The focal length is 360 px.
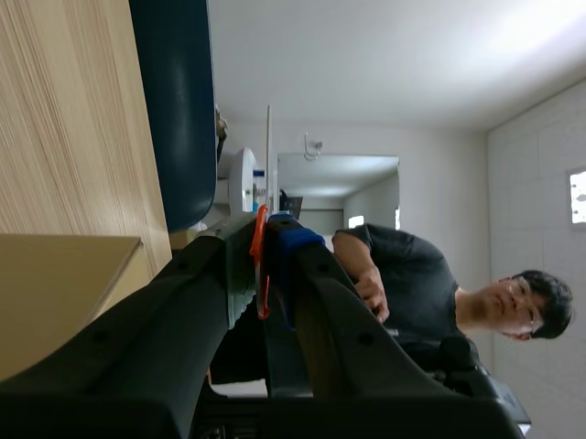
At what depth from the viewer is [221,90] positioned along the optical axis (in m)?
2.376

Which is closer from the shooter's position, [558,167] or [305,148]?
[558,167]

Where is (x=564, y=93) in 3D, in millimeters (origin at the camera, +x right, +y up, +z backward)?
(1625, 757, -2160)

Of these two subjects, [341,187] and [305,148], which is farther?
[341,187]

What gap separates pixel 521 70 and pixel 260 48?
1459mm

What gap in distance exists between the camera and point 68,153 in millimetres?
306

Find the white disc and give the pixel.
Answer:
(267, 155)

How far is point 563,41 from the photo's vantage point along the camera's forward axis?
67.08 inches

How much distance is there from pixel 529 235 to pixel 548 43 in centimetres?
127.9

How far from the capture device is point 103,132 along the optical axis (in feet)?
1.203

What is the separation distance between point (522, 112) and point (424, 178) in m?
0.820

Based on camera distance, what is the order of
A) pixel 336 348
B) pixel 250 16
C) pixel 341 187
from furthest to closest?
pixel 341 187 > pixel 250 16 > pixel 336 348

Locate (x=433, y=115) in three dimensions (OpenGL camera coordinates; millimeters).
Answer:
(1011, 764, -2674)

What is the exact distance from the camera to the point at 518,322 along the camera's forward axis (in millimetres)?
1011

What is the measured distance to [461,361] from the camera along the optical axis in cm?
96.7

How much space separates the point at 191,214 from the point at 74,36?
14.12 inches

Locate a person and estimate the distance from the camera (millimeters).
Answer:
(412, 284), 1098 millimeters

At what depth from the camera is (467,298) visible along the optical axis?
1115mm

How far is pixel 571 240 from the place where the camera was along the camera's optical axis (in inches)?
82.79
